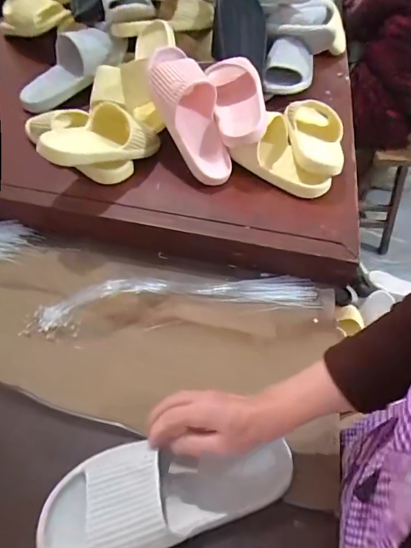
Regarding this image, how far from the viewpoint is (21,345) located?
60.5 cm

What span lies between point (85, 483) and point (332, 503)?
0.903ft

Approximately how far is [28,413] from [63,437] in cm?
5.6

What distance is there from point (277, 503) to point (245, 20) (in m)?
0.90

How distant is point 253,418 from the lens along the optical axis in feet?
1.30

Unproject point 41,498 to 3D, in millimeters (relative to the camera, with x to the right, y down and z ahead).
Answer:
(-187, 256, 439)

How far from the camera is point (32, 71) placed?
3.327ft

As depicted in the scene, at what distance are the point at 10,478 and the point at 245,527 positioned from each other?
0.899ft

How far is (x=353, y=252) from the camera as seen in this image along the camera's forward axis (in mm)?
600

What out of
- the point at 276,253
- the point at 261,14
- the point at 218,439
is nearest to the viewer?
the point at 218,439

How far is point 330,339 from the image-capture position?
568 millimetres

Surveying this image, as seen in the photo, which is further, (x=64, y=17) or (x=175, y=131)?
(x=64, y=17)

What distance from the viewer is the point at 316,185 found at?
0.66 m

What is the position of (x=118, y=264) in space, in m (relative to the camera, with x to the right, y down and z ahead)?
(-0.145, -0.017, 0.645)

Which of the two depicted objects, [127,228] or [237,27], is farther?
[237,27]

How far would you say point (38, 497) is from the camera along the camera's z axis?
17.29 inches

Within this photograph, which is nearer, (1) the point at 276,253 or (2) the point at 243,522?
(2) the point at 243,522

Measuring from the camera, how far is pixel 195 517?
40.8cm

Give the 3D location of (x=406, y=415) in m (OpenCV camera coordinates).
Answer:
(0.122, 0.086, 0.233)

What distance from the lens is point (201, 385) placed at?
1.792ft

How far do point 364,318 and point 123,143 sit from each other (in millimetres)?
1080

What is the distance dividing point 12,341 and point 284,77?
752mm

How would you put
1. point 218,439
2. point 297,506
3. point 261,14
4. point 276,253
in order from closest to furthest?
point 218,439
point 297,506
point 276,253
point 261,14
